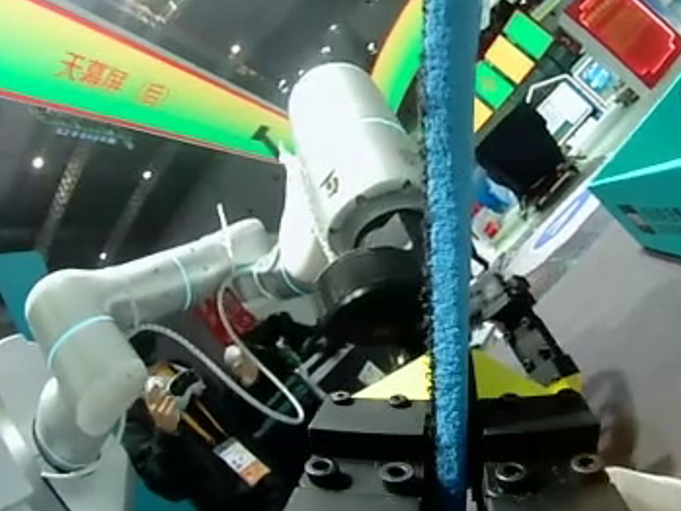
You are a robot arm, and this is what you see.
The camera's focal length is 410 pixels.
<question>depth of pixel <348, 18>
(Unit: m) Round it.</question>
<answer>6.6</answer>
<question>Where along the depth axis is pixel <180, 0>, counting from the camera? (Unit: m) Round it.</question>
<answer>4.8</answer>
<question>distance from camera to pixel <133, 188>? (Unit: m) Round it.</question>
<answer>6.4</answer>
<question>i need the depth for pixel <168, 106>
(Unit: m) Round it.</question>
<answer>5.8</answer>
<question>camera to pixel <387, 342> distance pls
(Unit: m) Round it.</question>
<answer>0.3</answer>
<question>Which one is farther, camera-wise: pixel <174, 121> or pixel <440, 16>?</question>
<answer>pixel <174, 121></answer>
<question>Length of the straight line joining pixel <387, 342> and pixel <133, 188>? (Unit: m) Round it.</question>
<answer>7.3</answer>
